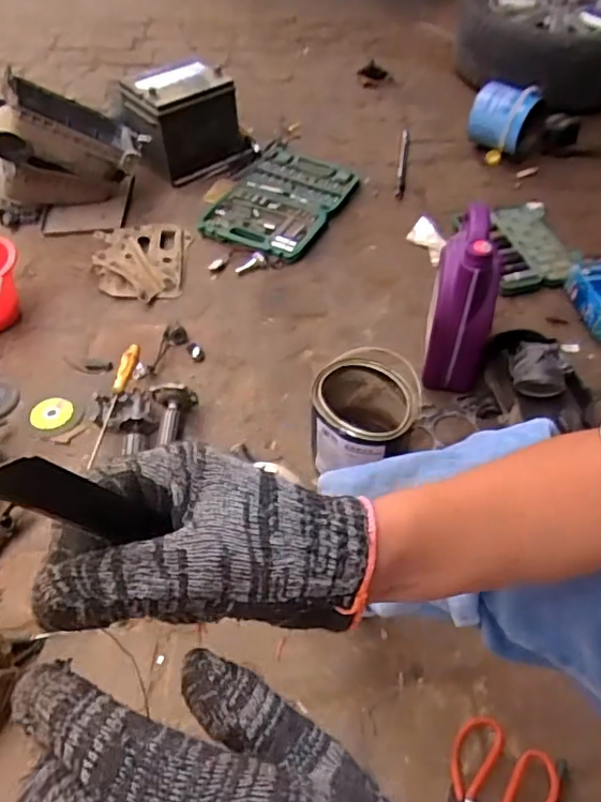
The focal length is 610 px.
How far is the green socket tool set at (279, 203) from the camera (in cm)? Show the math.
Endpoints: (199, 231), (359, 177)
True span ~ 39.9 cm
Span in pixels = sqrt((359 - 199)**2 + (231 - 177)**2) = 169 px
Distance from the camera = focal length * true span / span in pixels = 610 * 39.9 / 169 = 144.0 cm
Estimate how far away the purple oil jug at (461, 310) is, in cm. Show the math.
Endpoints: (481, 203), (445, 392)
True span ~ 33.2 cm
Span in pixels = sqrt((481 - 445)**2 + (392 - 203)**2) = 192 px
Distance from the camera = focal length * true span / span in pixels = 610 * 33.2 / 192 = 105.5 cm
